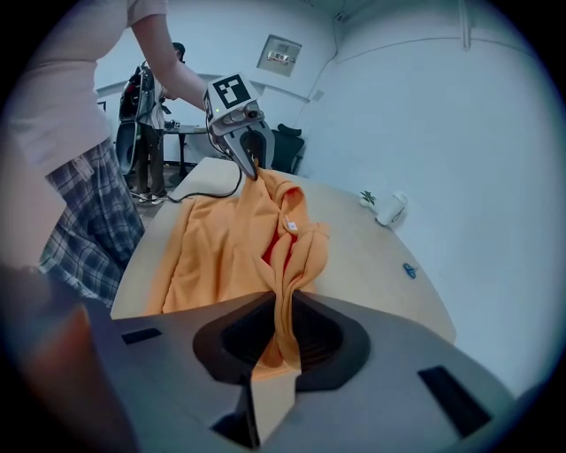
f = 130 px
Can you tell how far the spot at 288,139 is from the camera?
1.662 m.
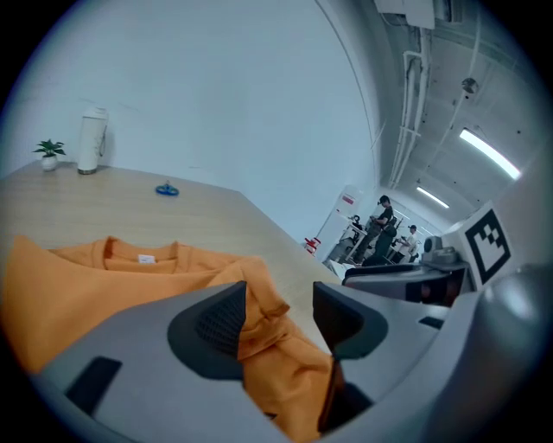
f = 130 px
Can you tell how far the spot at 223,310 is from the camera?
0.064 m.
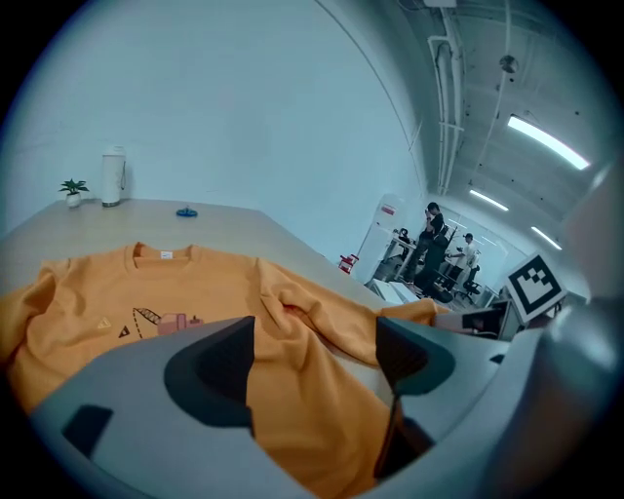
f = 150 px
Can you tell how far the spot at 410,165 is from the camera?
2.021 m.
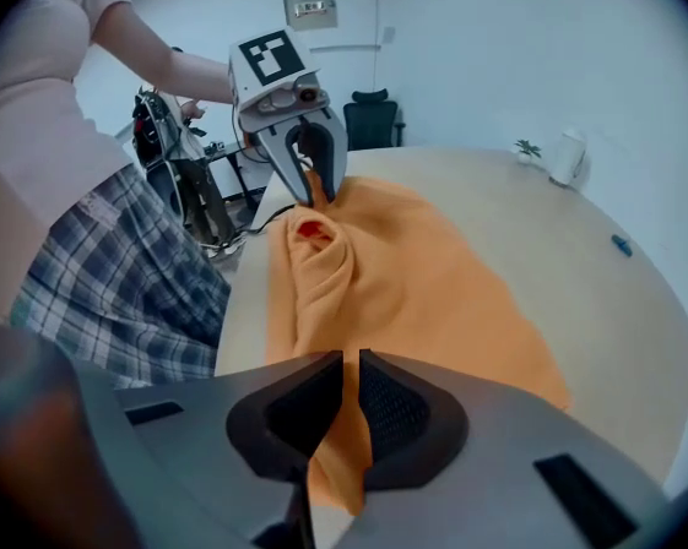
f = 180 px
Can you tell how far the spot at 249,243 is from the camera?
0.273 m.
